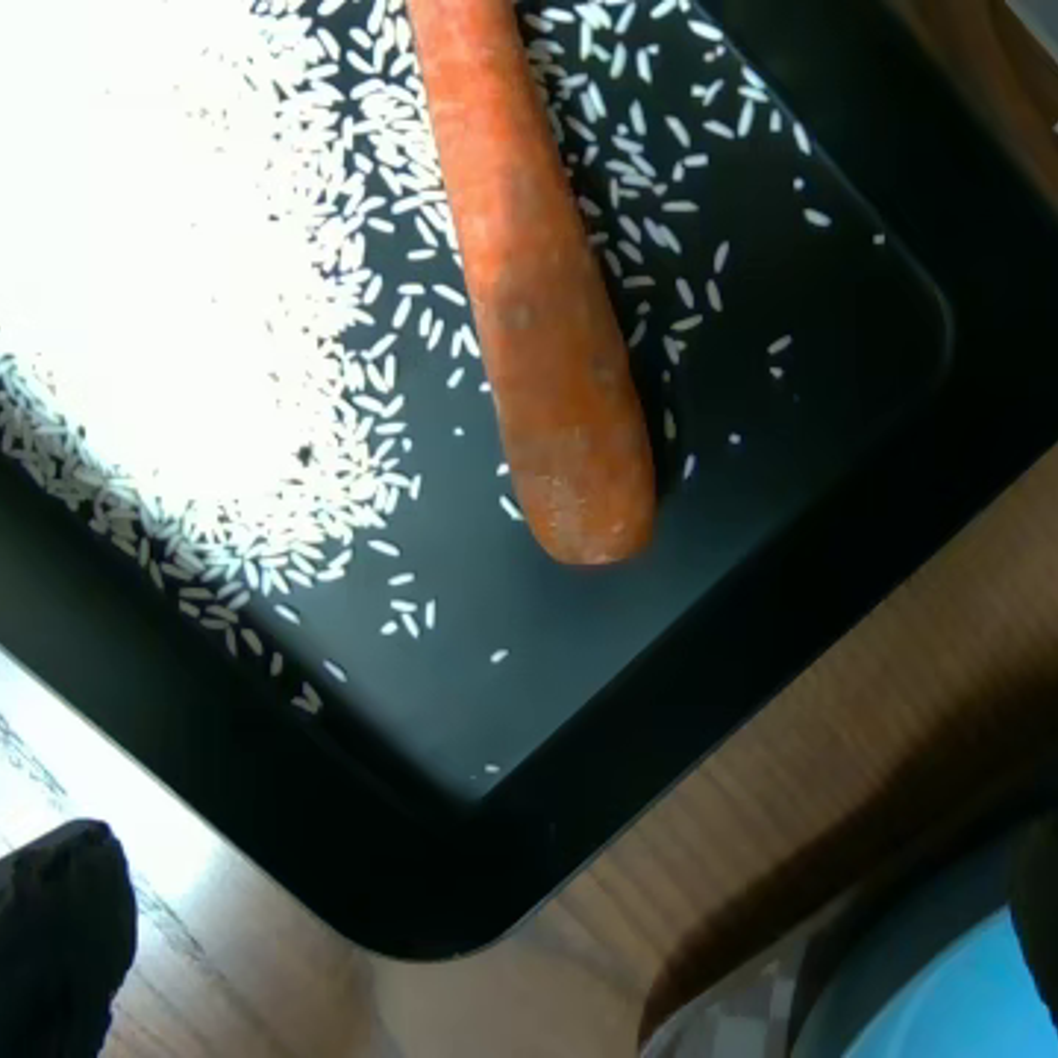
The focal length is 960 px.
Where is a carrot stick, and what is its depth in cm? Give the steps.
Position in the image: (574, 439)
Edge pixels: (469, 291), (592, 261)
Span in pixels = sqrt((592 - 469)**2 + (291 - 261)**2) = 127 px
Real span ~ 2.4 cm
Depth = focal length * real span / span in pixels = 960 * 2.4 / 127 = 18.1 cm
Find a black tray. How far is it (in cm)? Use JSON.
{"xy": [424, 841], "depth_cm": 21.9}
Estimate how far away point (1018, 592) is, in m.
0.22
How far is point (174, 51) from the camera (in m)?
0.18
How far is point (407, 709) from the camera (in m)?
0.22
